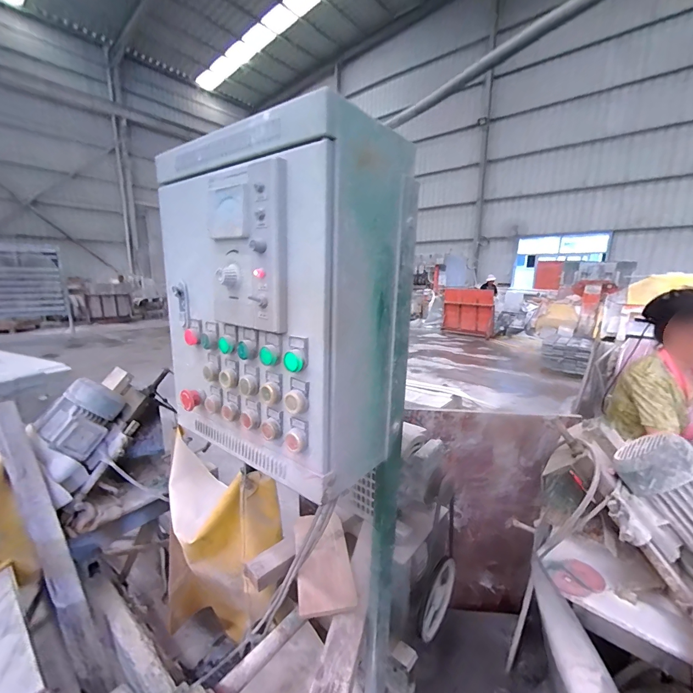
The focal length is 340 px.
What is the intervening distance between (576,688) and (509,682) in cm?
72.7

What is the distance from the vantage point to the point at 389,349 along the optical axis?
0.527m

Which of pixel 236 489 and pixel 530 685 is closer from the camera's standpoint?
pixel 236 489

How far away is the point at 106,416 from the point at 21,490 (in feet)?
0.804

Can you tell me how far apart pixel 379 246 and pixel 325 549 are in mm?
733

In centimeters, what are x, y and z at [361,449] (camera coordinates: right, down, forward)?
(2.3, 15.5, 51.3)

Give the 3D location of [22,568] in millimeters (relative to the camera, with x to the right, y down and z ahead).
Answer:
(-790, 541, 830)

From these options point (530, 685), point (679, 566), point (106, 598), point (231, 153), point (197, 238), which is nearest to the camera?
point (231, 153)

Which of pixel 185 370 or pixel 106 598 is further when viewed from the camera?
pixel 106 598

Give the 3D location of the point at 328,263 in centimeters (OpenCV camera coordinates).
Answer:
(-2.1, -9.7, 39.8)

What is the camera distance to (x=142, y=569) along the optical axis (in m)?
1.561

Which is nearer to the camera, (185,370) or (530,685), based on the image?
(185,370)

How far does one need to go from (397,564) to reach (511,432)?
0.599m

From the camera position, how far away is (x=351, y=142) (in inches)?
15.92

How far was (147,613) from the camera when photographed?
143.3cm

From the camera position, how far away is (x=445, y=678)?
1.206 m

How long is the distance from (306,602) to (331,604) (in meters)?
0.056

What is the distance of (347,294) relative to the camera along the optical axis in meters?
0.434

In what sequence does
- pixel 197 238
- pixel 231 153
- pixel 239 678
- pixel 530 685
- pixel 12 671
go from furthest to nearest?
pixel 530 685 → pixel 239 678 → pixel 12 671 → pixel 197 238 → pixel 231 153

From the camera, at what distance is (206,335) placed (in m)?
0.544

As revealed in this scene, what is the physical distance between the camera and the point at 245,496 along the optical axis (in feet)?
2.744

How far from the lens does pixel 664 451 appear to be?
741 millimetres

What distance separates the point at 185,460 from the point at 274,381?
2.685 ft
